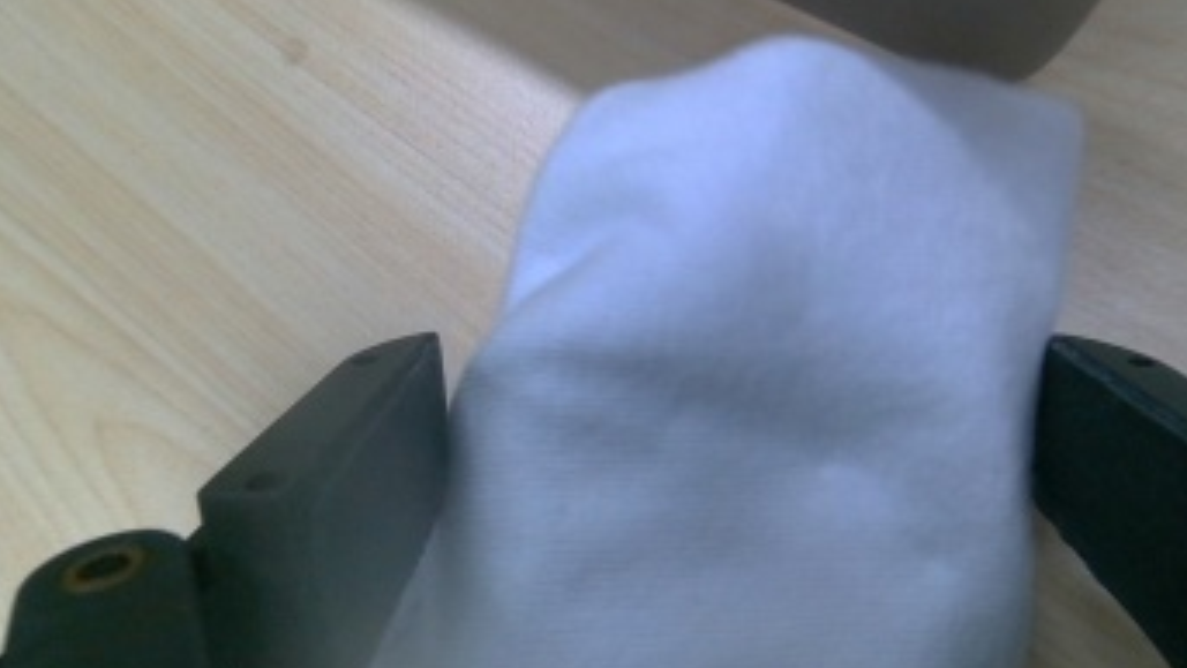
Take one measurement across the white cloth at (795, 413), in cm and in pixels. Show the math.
Actual size ≈ 7.1 cm
Endpoints: (467, 378), (1031, 439)
Size in pixels = √((1031 - 467)² + (439 - 378)²) = 567 px
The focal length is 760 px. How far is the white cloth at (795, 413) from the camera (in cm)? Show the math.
Depth = focal length × actual size / size in pixels = 760 × 7.1 / 567 = 9.5 cm
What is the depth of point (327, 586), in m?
0.066
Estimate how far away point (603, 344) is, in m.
0.092
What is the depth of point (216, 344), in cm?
14.3
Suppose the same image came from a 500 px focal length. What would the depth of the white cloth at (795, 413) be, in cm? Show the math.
Depth = focal length × actual size / size in pixels = 500 × 7.1 / 567 = 6.3 cm
